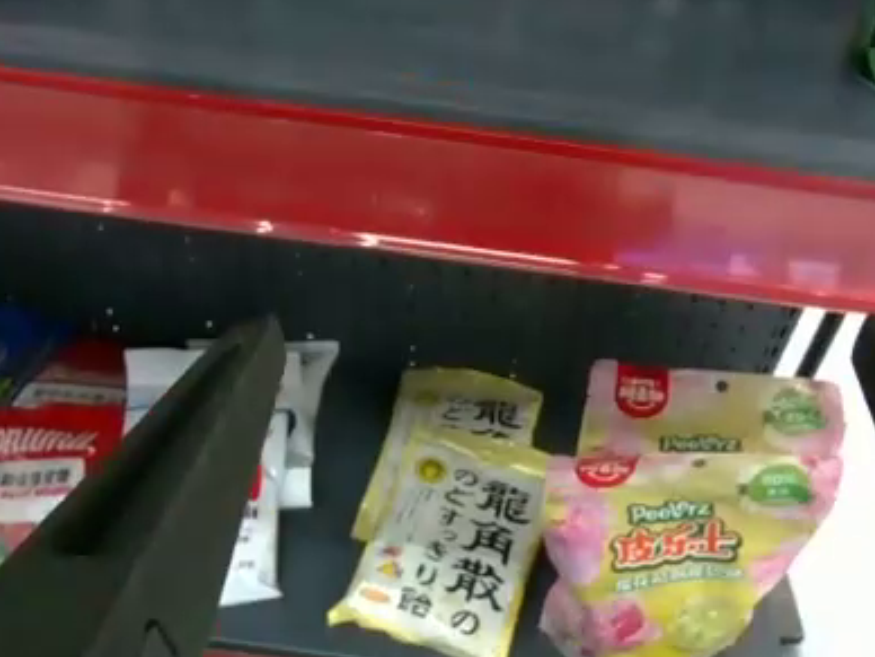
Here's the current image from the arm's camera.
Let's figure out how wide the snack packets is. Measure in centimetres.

11.9cm wide.

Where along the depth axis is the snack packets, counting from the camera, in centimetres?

About 60.5cm.

